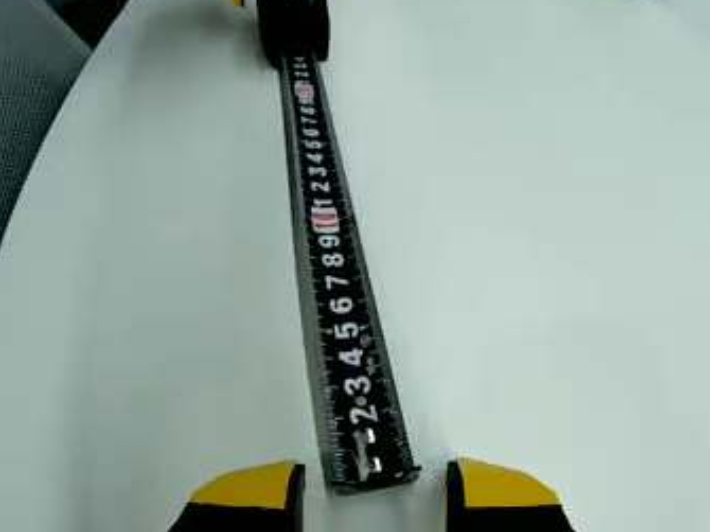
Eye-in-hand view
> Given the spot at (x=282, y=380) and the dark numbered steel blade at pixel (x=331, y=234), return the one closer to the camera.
The nearer one is the spot at (x=282, y=380).
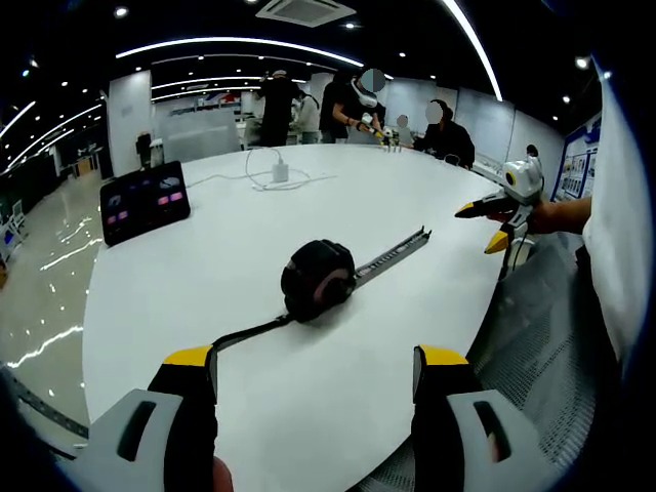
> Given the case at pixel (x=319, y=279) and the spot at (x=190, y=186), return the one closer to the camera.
The nearer one is the case at pixel (x=319, y=279).
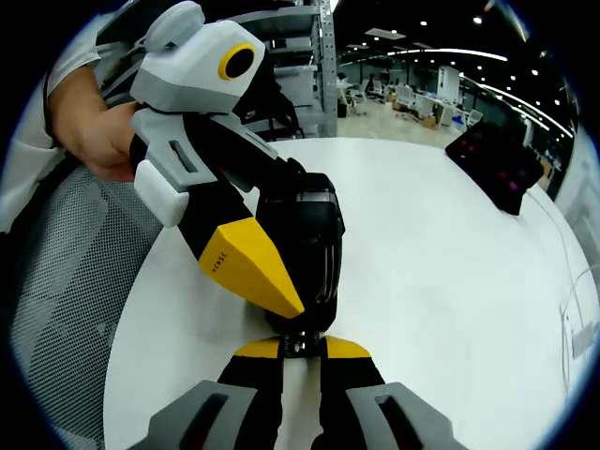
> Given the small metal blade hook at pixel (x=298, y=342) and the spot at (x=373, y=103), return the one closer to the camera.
The nearer one is the small metal blade hook at pixel (x=298, y=342).
